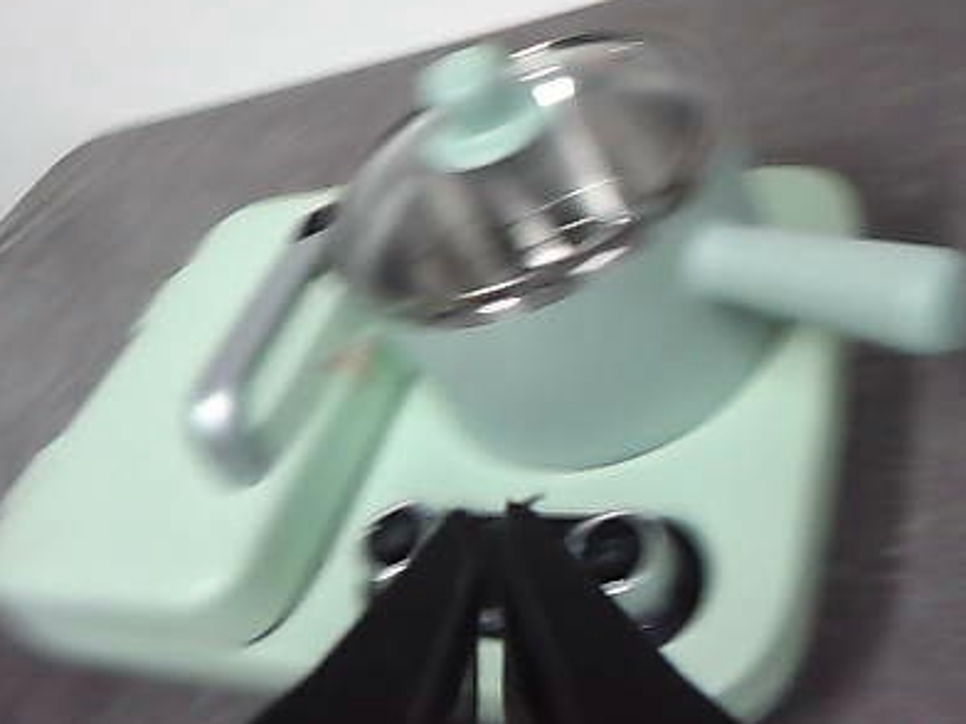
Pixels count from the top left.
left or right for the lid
Right
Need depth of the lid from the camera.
About 40.7 centimeters
